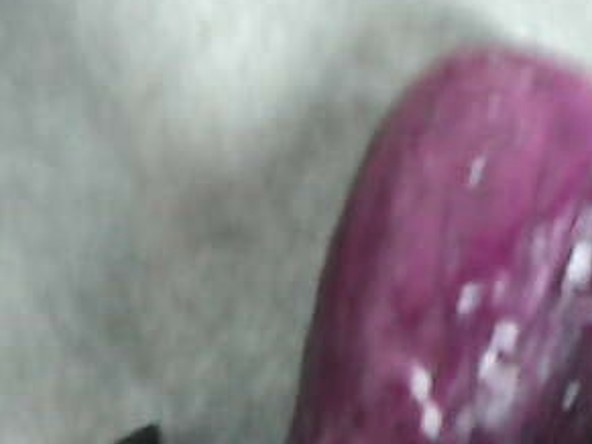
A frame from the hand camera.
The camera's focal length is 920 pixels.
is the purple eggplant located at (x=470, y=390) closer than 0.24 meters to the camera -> Yes.
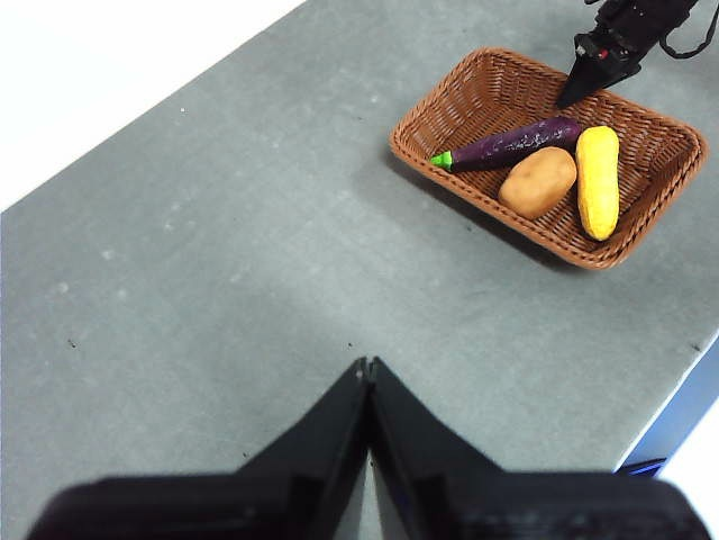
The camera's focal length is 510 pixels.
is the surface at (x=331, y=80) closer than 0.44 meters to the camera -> No.
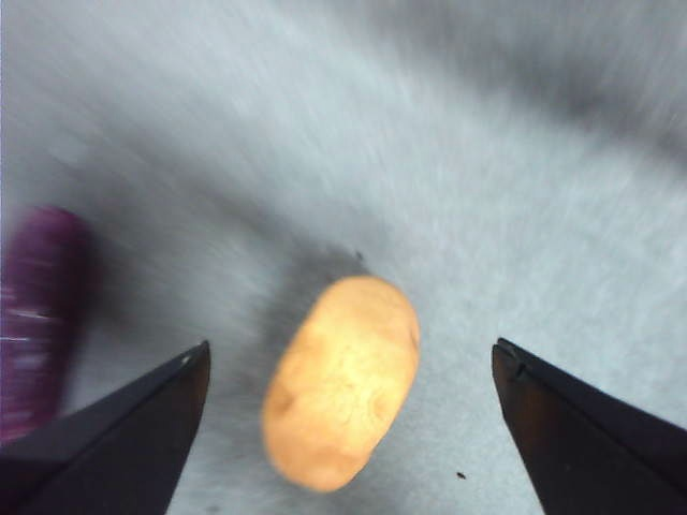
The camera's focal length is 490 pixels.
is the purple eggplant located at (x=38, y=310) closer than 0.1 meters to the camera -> No.
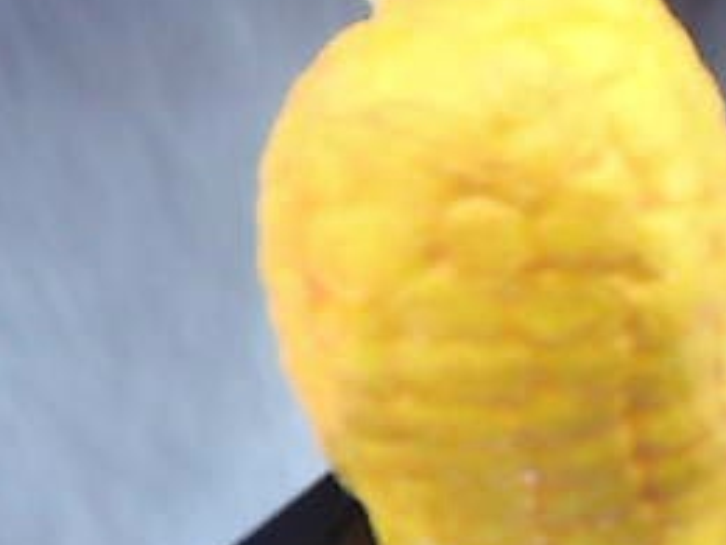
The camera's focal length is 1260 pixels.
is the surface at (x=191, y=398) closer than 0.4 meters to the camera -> Yes.
